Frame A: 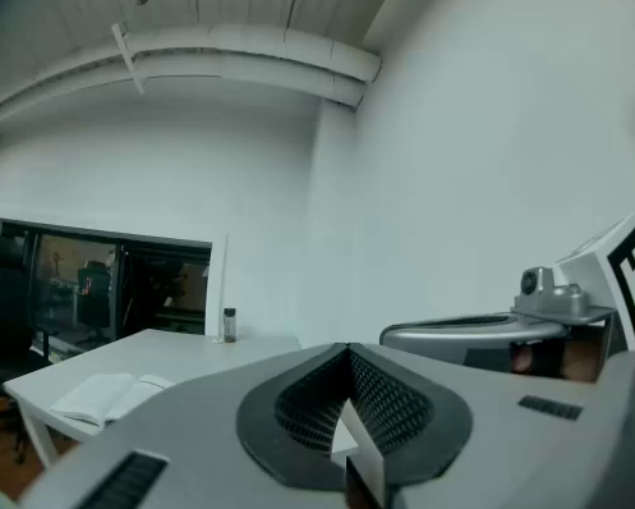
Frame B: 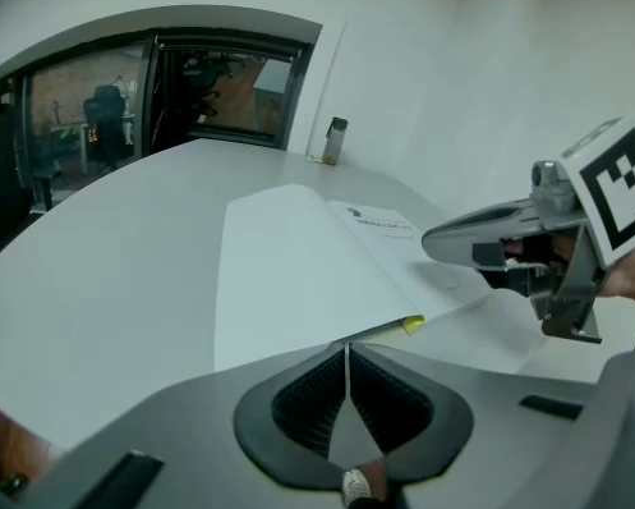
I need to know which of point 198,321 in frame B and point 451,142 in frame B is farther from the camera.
point 451,142 in frame B
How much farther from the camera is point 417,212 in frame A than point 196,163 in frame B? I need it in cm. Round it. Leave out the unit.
16
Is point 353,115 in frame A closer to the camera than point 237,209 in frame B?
no
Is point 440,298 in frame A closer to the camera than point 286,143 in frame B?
yes
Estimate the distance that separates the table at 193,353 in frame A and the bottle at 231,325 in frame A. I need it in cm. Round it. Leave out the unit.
29
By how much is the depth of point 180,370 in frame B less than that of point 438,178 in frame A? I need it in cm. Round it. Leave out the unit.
41
